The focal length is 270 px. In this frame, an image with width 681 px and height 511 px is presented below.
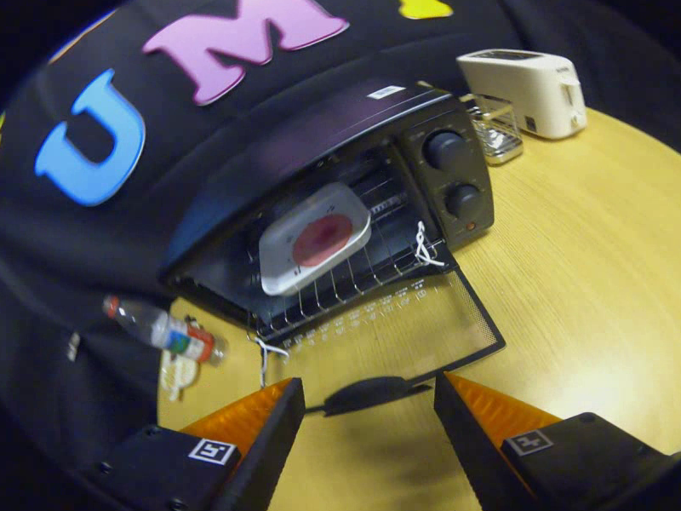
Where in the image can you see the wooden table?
[624, 275]

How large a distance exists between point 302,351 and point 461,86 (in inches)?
30.81

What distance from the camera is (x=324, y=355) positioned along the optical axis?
29.1 cm

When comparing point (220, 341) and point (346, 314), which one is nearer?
point (346, 314)

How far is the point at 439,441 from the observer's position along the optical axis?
0.576 ft

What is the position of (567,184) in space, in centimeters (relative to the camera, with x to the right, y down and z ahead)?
(31.4, -12.0, 27.3)

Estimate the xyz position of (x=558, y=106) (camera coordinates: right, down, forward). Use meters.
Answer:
(0.340, -0.285, 0.262)

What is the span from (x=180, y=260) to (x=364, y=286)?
0.18 metres

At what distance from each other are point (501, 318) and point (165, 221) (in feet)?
2.39

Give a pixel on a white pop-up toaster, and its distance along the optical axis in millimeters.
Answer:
(526,92), 272 millimeters

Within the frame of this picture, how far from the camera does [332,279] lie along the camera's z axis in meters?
0.30

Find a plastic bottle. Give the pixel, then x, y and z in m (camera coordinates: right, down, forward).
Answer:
(164, 330), at (-0.264, 0.123, 0.328)

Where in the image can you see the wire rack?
(360, 279)

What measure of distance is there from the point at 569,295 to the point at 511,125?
333mm

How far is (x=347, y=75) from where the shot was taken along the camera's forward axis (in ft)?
1.59

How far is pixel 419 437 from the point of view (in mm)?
187

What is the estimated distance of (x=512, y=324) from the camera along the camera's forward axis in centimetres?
21.7

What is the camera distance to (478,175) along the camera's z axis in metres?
0.22

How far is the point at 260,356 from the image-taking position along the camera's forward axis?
35.3 cm

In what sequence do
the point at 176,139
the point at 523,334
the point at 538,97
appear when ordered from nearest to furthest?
the point at 523,334 < the point at 538,97 < the point at 176,139

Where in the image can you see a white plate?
(313, 239)

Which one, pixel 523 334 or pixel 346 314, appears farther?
pixel 346 314

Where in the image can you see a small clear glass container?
(500, 130)
